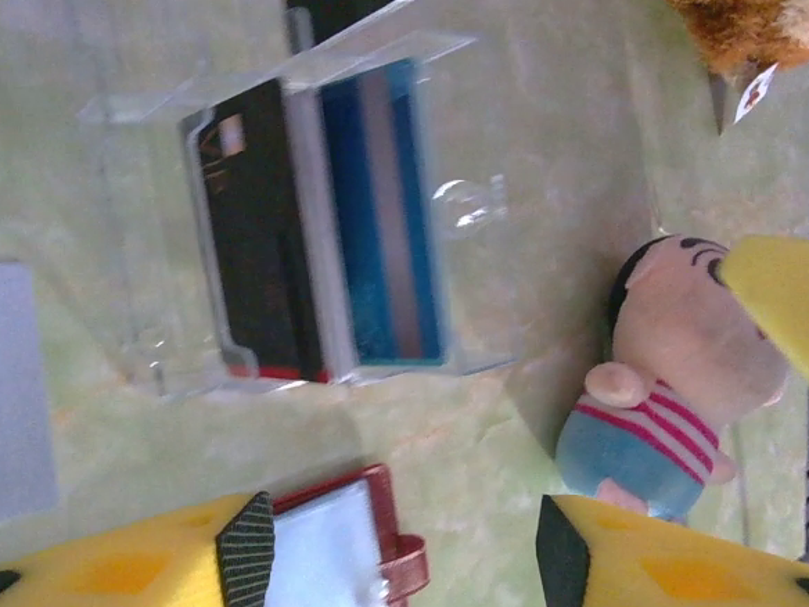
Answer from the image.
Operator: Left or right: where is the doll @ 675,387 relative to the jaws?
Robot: right
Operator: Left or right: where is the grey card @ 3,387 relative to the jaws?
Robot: left
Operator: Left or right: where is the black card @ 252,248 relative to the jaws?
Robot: left
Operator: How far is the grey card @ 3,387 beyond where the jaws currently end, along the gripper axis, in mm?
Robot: 75
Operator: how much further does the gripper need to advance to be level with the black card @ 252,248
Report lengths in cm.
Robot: 9.2
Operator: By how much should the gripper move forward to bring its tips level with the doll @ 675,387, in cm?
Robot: 16.7
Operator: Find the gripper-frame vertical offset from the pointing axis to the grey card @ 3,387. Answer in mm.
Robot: down 36
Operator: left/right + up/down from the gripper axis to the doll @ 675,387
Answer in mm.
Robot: right 143; down 101
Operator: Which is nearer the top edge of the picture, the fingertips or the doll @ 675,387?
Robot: the doll @ 675,387
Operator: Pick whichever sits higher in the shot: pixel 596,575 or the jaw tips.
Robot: the jaw tips
